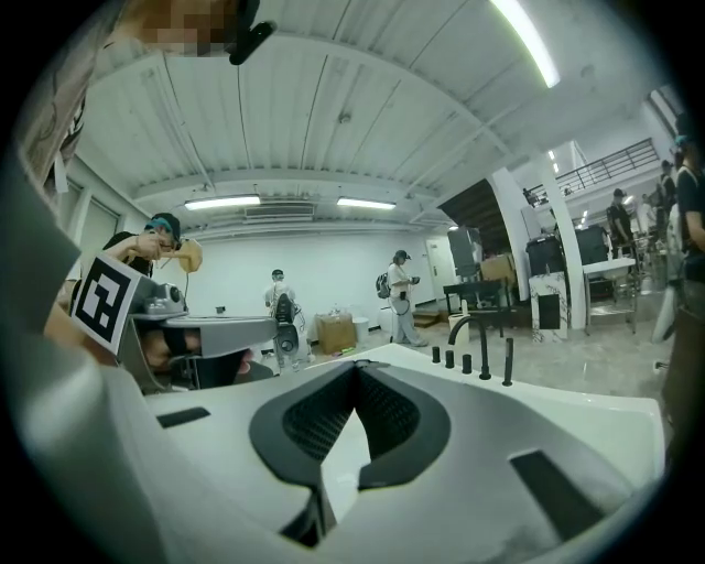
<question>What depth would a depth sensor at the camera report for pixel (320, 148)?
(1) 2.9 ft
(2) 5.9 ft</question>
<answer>(2)</answer>
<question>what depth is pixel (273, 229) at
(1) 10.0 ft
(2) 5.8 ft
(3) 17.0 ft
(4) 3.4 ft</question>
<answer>(1)</answer>
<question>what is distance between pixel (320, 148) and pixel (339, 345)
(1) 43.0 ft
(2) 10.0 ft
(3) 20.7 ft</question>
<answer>(2)</answer>
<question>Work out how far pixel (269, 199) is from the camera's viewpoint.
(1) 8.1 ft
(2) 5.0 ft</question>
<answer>(1)</answer>
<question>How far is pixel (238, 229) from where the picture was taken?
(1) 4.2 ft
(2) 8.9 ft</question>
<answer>(2)</answer>
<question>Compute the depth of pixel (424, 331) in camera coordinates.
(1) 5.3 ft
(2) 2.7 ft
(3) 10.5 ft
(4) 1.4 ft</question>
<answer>(3)</answer>
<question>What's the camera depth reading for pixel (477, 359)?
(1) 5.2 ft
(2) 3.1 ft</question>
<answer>(1)</answer>
